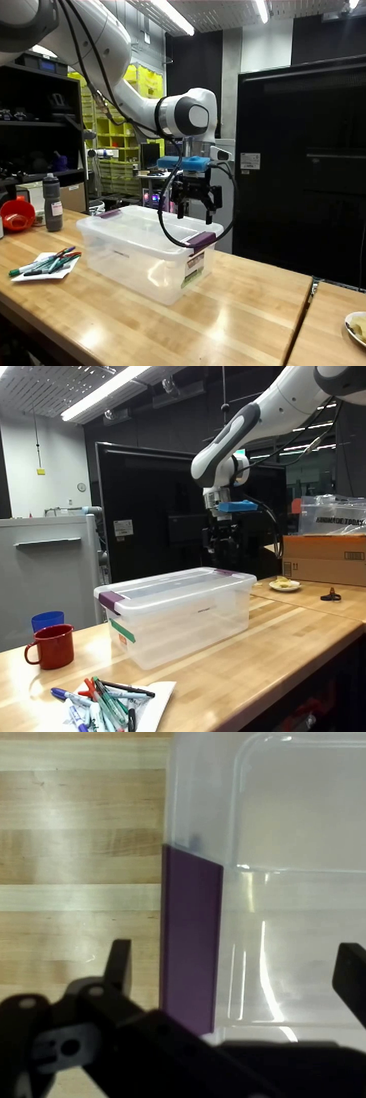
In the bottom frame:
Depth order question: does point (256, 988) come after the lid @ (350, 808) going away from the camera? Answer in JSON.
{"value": true}
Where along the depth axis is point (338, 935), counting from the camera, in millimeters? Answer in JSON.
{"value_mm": 378}
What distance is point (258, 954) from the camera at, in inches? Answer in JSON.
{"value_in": 15.1}
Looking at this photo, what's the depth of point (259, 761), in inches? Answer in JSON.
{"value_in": 7.5}
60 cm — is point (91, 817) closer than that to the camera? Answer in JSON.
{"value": true}
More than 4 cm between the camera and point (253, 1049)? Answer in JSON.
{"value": true}
